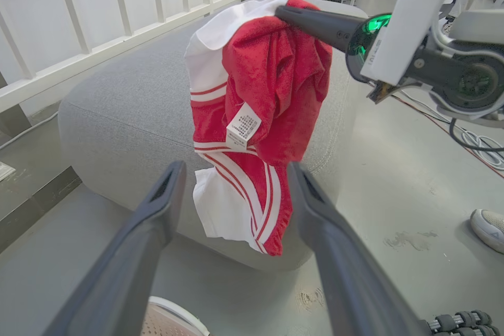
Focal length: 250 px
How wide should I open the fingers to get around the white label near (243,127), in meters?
0.02 m.
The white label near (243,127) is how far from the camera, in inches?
9 in.
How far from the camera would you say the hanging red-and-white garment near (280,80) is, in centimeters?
22 cm.
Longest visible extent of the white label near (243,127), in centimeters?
4 cm.
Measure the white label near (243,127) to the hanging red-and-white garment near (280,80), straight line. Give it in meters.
0.05 m.
